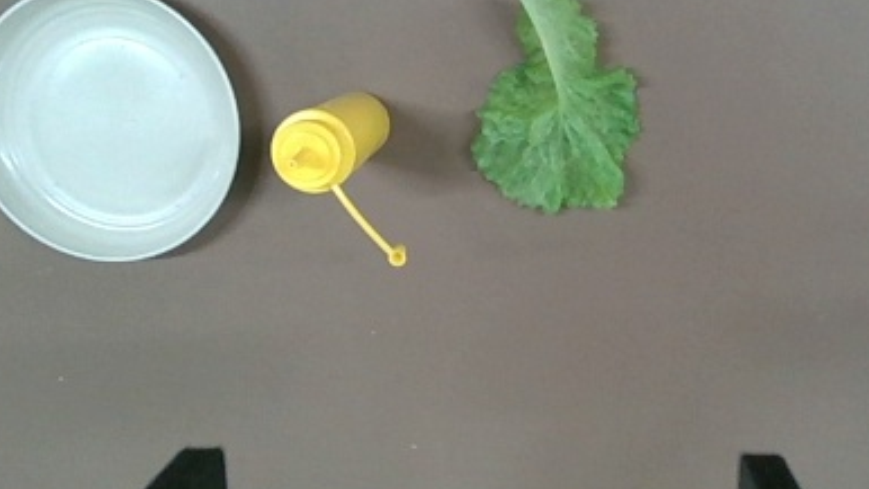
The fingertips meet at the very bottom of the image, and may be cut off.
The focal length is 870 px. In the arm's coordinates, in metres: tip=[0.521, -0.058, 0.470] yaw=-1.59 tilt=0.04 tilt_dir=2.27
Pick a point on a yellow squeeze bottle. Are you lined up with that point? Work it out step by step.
Yellow squeeze bottle: pixel (329, 140)
Where the gripper would land: (548, 148)
Offset right in the image ≈ -0.118 m
Offset up in the image ≈ 0.023 m
Image right, in the arm's axes = (cos(yaw), sin(yaw)) = (cos(-1.59), sin(-1.59)) = (-0.019, -1.000)
Image up, in the arm's axes = (-sin(yaw), cos(yaw)) = (1.000, -0.019)
Move = offset right × image right + offset up × image up = -0.118 × (-0.019, -1.000) + 0.023 × (1.000, -0.019) = (0.025, 0.118) m
Goal = tip + move = (0.521, -0.058) + (0.025, 0.118) = (0.546, 0.060) m
Distance to move = √(0.025² + 0.118²) = 0.121 m
Lined up (within 0.02 m)? 0.121 ≥ 0.02, so no
